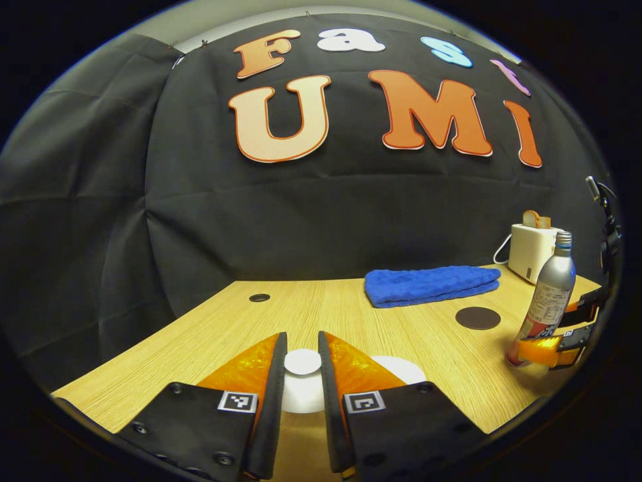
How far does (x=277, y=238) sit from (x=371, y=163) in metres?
0.36

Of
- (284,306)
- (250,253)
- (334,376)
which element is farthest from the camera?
(250,253)

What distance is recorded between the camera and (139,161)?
0.47 metres

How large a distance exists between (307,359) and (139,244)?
0.69 meters

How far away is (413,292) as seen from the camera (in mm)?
430

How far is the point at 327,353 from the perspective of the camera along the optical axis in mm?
107

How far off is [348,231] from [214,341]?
1.505 feet

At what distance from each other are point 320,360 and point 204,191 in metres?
0.63

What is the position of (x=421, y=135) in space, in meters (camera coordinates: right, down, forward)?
(0.290, -0.333, 0.486)

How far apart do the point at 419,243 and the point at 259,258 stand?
47.8 centimetres

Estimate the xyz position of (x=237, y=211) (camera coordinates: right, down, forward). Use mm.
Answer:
(-243, -100, 584)

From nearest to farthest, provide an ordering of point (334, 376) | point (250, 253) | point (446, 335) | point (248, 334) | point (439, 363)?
point (334, 376)
point (439, 363)
point (446, 335)
point (248, 334)
point (250, 253)

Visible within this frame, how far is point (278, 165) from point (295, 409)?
1.953 feet

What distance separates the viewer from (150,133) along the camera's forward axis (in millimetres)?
479

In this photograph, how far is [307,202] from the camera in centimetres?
58.4

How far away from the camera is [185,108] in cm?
48.4

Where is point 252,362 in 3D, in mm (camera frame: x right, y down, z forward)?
(-35, 73, 92)

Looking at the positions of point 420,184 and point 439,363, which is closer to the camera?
point 439,363

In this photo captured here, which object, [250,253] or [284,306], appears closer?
[284,306]

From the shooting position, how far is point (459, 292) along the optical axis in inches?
16.41

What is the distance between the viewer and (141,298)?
1.570ft

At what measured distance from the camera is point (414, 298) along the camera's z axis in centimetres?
42.3

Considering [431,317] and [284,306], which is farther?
[284,306]
